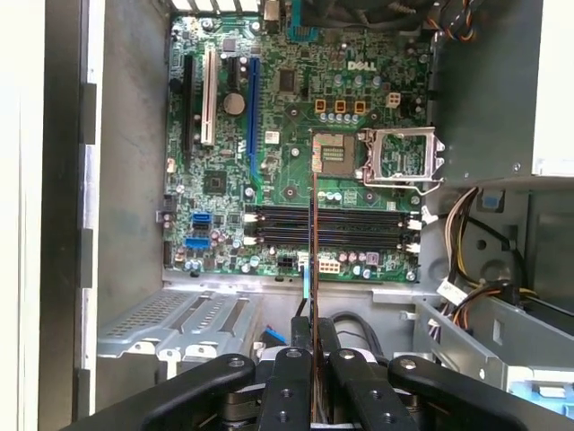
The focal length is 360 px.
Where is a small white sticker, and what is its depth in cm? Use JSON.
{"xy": [447, 289], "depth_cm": 31.4}
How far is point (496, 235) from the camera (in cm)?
34.0
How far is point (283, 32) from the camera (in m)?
0.331
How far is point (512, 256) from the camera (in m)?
0.345
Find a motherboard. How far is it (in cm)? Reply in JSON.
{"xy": [270, 108], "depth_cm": 33.4}
